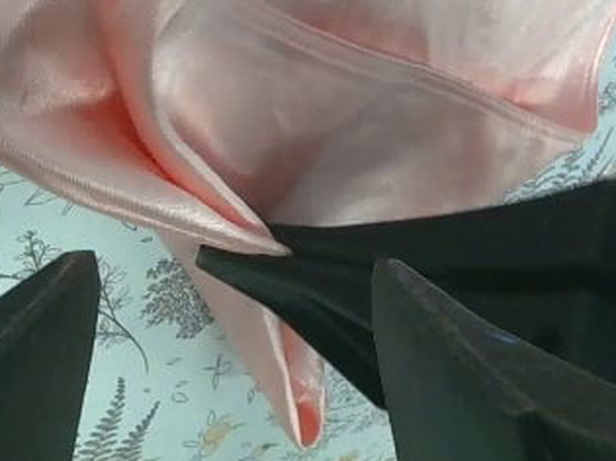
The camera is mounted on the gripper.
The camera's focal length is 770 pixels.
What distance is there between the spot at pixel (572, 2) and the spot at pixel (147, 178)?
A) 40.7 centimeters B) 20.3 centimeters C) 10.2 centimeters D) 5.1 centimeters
B
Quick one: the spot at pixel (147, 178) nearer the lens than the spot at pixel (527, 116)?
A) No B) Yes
B
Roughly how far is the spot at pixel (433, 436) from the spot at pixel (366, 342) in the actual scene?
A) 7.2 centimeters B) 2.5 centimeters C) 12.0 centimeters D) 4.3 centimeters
C
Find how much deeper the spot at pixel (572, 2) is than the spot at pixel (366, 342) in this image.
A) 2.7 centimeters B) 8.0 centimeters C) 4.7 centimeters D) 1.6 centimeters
B
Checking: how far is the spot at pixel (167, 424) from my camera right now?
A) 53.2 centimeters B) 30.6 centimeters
B
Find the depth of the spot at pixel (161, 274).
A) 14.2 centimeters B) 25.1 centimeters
B
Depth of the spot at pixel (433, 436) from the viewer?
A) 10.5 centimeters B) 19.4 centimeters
A
